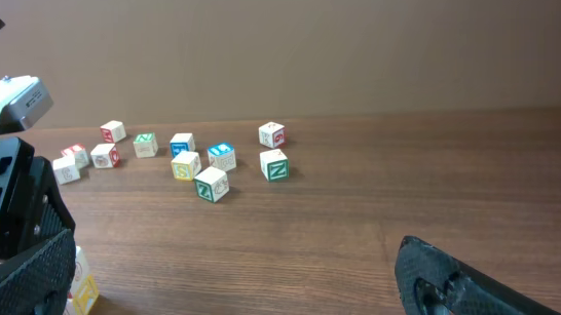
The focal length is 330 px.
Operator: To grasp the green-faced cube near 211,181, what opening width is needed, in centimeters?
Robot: I'd say 5 cm.
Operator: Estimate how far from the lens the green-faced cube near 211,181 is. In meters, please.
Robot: The camera is 0.41 m from the green-faced cube near 211,181.
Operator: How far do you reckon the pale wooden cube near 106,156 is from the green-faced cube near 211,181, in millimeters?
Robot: It's about 205 mm.
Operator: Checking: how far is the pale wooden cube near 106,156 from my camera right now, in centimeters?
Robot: 52 cm.
